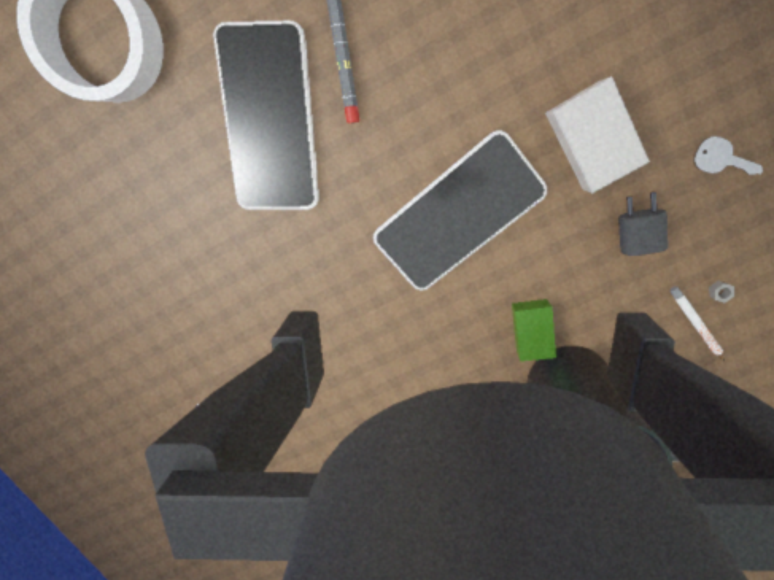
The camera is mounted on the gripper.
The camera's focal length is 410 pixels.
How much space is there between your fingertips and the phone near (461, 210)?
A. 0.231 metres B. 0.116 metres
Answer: A.
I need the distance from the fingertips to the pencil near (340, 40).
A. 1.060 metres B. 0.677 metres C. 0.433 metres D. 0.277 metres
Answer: D.
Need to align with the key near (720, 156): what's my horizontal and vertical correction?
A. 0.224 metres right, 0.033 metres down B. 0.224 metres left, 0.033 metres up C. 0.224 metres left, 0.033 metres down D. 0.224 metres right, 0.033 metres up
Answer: D.
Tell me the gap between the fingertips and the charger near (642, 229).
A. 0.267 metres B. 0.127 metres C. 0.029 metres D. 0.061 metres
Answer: A.
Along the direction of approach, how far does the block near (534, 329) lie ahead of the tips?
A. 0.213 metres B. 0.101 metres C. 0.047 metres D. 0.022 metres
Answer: A.
